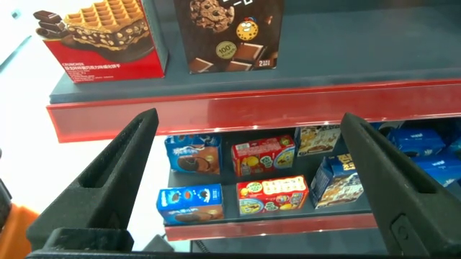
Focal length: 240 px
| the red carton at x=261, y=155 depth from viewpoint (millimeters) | 523 |
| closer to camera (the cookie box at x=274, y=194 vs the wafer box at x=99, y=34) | wafer box |
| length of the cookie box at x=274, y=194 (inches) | 5.4 |
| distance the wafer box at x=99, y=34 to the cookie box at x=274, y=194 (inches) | 15.2 |
